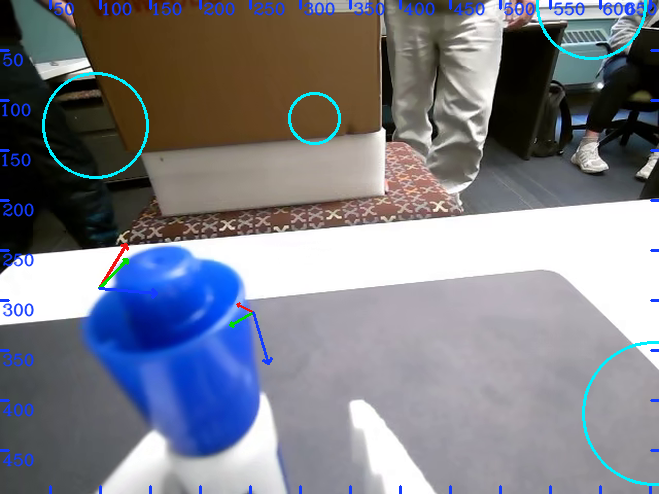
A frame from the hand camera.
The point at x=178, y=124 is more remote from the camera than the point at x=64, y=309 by 12.7 inches.
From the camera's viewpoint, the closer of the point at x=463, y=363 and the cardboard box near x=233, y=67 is the point at x=463, y=363.
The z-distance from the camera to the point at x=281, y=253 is 10.2 inches.
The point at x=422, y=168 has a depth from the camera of 29.1 inches.
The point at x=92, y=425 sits 6.1 inches from the camera.
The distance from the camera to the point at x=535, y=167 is 83.3 inches.
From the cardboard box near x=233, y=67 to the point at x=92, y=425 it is 19.0 inches.
